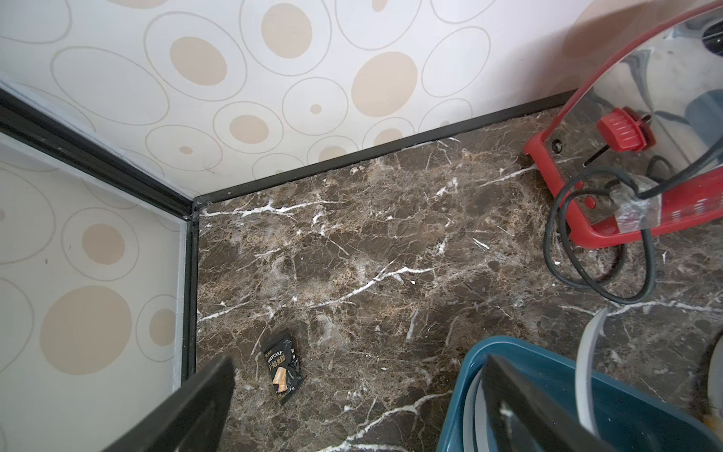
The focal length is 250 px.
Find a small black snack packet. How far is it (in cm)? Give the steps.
Position in the image: (279, 353)
Edges: (269, 371), (298, 362)
Apparent span = √((298 - 269)² + (371 - 362)²) = 30 px
Physical span ≈ 4.2 cm
Depth = focal length · physical span / apparent span = 250 · 4.2 / 30 = 35.0 cm
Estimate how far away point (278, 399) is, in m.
0.361
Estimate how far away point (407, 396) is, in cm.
33.9
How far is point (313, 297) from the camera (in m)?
0.400
